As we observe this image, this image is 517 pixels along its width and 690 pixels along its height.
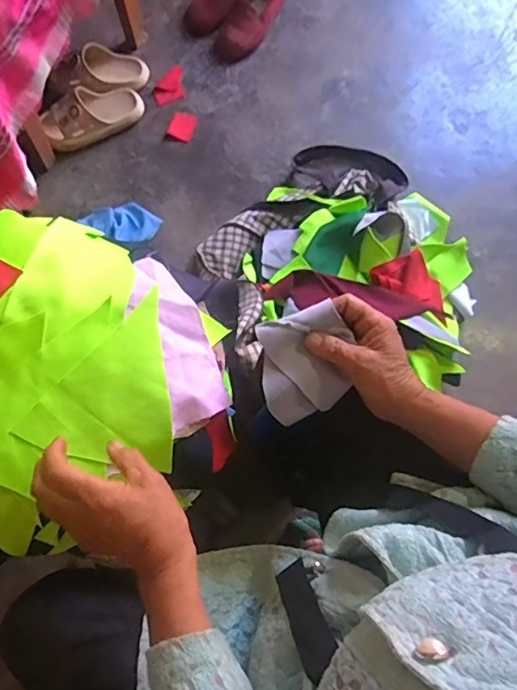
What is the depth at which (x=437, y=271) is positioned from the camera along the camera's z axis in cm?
99.9

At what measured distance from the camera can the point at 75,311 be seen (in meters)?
0.476

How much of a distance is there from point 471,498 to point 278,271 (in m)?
0.606

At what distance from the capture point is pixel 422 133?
1.174 metres

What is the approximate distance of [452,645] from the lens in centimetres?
26.7

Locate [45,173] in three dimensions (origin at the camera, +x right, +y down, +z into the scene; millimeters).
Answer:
(-464, -365, 1152)

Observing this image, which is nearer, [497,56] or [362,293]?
[362,293]

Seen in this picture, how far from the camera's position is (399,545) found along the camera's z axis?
40.2 centimetres

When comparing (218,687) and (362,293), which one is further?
(362,293)

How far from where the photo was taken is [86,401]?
46.0cm

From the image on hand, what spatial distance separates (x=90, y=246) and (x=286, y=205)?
1.859 feet

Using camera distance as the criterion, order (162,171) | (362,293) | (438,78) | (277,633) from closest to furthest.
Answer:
1. (277,633)
2. (362,293)
3. (162,171)
4. (438,78)

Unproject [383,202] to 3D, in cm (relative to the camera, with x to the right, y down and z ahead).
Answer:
(22.0, -24.9, 102.1)

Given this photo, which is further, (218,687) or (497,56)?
(497,56)

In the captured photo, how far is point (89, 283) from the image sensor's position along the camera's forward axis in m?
0.497

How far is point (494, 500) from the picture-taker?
46.3 cm

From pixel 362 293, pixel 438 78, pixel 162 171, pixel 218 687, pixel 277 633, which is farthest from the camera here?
pixel 438 78

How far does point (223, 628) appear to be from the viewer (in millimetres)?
464

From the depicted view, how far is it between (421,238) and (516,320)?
0.232 metres

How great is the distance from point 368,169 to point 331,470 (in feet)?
2.017

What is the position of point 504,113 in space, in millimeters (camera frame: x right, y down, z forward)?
(499, -465, 1223)

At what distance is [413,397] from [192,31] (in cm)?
110.1

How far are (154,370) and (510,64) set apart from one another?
1.155 metres
